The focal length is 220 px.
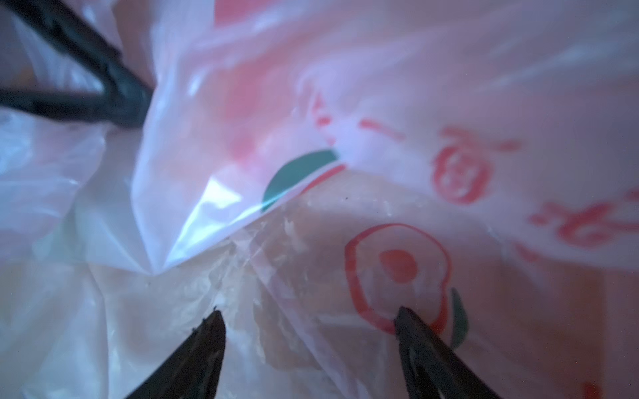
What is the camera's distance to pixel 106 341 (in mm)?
133

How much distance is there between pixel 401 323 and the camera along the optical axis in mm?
97

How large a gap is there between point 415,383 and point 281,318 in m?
0.06

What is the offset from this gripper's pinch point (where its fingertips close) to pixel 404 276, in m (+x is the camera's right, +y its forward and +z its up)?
(0.041, 0.008, 0.016)

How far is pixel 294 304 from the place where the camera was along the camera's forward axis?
113 millimetres

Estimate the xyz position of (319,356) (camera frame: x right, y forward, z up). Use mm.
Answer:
(3, 107, -71)

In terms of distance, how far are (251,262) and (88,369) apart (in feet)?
0.39

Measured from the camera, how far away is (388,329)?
4.00 inches

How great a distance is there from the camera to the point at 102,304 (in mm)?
137

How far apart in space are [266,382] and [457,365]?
89 millimetres

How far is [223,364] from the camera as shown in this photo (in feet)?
0.38

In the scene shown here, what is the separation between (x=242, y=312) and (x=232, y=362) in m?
0.02

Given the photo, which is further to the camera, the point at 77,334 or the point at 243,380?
the point at 77,334

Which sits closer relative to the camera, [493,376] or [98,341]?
[493,376]

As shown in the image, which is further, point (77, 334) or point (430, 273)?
point (77, 334)

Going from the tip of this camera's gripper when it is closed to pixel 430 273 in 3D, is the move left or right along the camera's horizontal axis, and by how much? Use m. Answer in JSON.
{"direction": "right", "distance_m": 0.052}

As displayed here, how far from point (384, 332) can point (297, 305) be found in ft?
0.14

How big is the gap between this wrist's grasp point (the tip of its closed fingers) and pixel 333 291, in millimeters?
19

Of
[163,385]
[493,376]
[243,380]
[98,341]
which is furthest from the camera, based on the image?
[98,341]

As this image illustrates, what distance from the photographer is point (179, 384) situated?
0.07 meters

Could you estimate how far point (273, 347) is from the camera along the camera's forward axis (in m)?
0.11

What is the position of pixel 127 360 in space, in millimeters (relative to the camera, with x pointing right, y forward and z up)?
(-107, 128, -88)

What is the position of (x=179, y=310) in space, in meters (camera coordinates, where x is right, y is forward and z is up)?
(-0.076, 0.127, -0.061)

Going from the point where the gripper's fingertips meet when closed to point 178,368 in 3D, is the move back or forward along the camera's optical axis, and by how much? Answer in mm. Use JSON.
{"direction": "back", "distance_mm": 29}

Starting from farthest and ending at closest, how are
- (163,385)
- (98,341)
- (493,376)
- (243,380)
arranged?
(98,341) > (243,380) > (493,376) > (163,385)

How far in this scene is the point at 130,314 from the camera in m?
0.13

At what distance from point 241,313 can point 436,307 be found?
0.312ft
